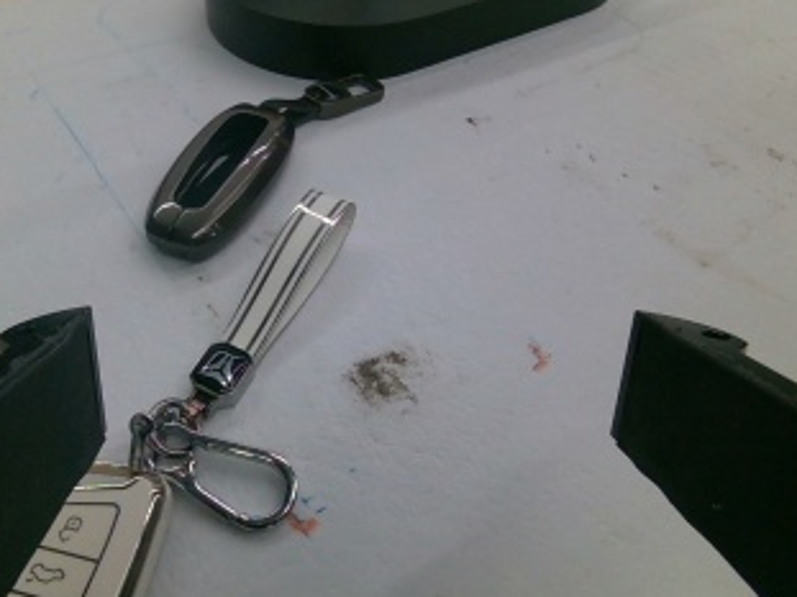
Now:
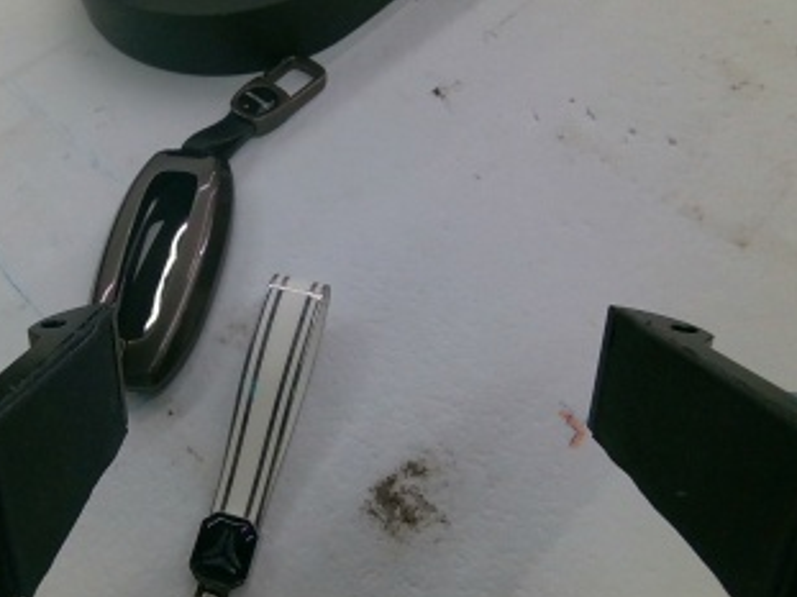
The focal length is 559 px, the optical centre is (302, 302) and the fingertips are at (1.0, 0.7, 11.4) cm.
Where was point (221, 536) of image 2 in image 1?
[221, 358]
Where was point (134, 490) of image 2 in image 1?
[154, 324]
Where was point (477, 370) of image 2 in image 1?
[464, 302]
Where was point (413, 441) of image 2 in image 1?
[399, 339]
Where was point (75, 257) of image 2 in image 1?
[152, 164]
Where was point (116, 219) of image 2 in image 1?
[190, 143]
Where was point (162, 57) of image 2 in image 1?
[258, 55]
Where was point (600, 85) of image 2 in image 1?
[604, 142]
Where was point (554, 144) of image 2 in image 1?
[559, 171]
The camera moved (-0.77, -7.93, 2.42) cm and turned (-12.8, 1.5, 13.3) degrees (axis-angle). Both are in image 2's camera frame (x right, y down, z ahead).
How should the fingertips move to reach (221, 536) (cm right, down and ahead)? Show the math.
In image 1: (221, 358)
Lens distortion: small
Without the rotation = (221, 358) rotated by (12.8, -1.5, -13.3) degrees = (207, 253)
Disparity in y = 253 - 536 = -283 px
Pixels from centre = 253 - 302 = -49 px
Depth = (focal length * move down - pixels from centre * move ahead) / disparity = (559 * (-7.93) - (-49) * 2.42) / (-283) = (-4432.87 - (-118.58)) / (-283) = -4314.29 / (-283) = 15.2 cm
Right of the camera = (x - centre x) * depth / focal length = (221 - 302) * 15.2 / 559 = -2.2 cm
Down from the camera = (y - centre y) * depth / focal length = (536 - 302) * 15.2 / 559 = 6.4 cm
From the fingertips = (right, down, depth) - fingertips = (-2.2, 6.4, 15.2) - (1.0, 0.7, 11.4) = (-3.2, 5.7, 3.8) cm
Is that point where the fingertips would close? no
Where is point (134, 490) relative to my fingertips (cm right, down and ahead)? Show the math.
In image 1: (154, 324)
Lens distortion: small
Without the rotation = (154, 324) rotated by (12.8, -1.5, -13.3) degrees = (131, 235)
Disparity in y = 235 - 490 = -255 px
Pixels from centre = 235 - 302 = -67 px
Depth = (focal length * move down - pixels from centre * move ahead) / disparity = (559 * (-7.93) - (-67) * 2.42) / (-255) = (-4432.87 - (-162.14)) / (-255) = -4270.73 / (-255) = 16.7 cm
Right of the camera = (x - centre x) * depth / focal length = (134 - 302) * 16.7 / 559 = -5.0 cm
Down from the camera = (y - centre y) * depth / focal length = (490 - 302) * 16.7 / 559 = 5.6 cm
From the fingertips = (right, down, depth) - fingertips = (-5.0, 5.6, 16.7) - (1.0, 0.7, 11.4) = (-6.0, 4.9, 5.3) cm
Is that point where the fingertips would close? no
